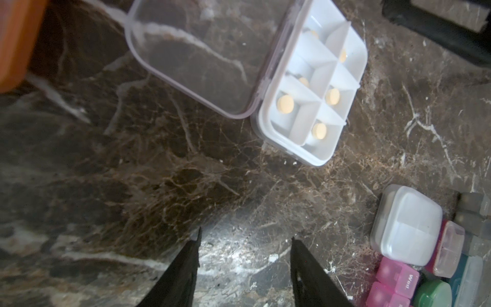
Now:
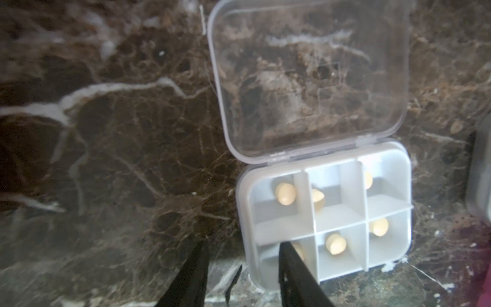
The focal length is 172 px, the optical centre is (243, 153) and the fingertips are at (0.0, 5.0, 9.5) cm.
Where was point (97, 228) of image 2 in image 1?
[116, 155]
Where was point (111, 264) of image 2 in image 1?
[109, 200]
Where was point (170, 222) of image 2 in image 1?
[191, 179]
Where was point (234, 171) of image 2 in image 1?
[256, 156]
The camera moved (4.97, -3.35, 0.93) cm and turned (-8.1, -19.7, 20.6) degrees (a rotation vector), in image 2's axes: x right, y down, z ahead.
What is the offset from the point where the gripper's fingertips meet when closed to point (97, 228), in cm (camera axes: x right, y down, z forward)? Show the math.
Match in image 1: (116, 155)
Lens distortion: small
Without the rotation = (116, 155) rotated by (8.1, 19.7, -20.6) degrees = (194, 160)
Shift in x = 194 − 97 = 97 px
Pixels from centre = 194 − 243 = -49 px
Depth = (focal length × move right − pixels from centre × move ahead) ÷ shift = (172 × 4.97 − (-49) × 0.93) ÷ 97 = (854.84 − (-45.57)) ÷ 97 = 900.41 ÷ 97 = 9.3 cm
Right of the camera ≈ -7.9 cm
Down from the camera ≈ 3.8 cm
From the fingertips = (right, down, depth) − fingertips = (-7.9, 3.8, 9.3) − (0.0, 5.0, 9.5) = (-7.9, -1.2, -0.2) cm
Between the fingers? no
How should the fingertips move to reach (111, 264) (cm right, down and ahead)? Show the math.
Match in image 1: (109, 200)
Lens distortion: small
Without the rotation = (109, 200) rotated by (8.1, 19.7, -20.6) degrees = (204, 196)
Shift in x = 204 − 111 = 93 px
Pixels from centre = 204 − 243 = -39 px
Depth = (focal length × move right − pixels from centre × move ahead) ÷ shift = (172 × 4.97 − (-39) × 0.93) ÷ 93 = (854.84 − (-36.27)) ÷ 93 = 891.11 ÷ 93 = 9.6 cm
Right of the camera ≈ -7.4 cm
Down from the camera ≈ 5.8 cm
From the fingertips = (right, down, depth) − fingertips = (-7.4, 5.8, 9.6) − (0.0, 5.0, 9.5) = (-7.4, 0.8, 0.1) cm
Between the fingers? no
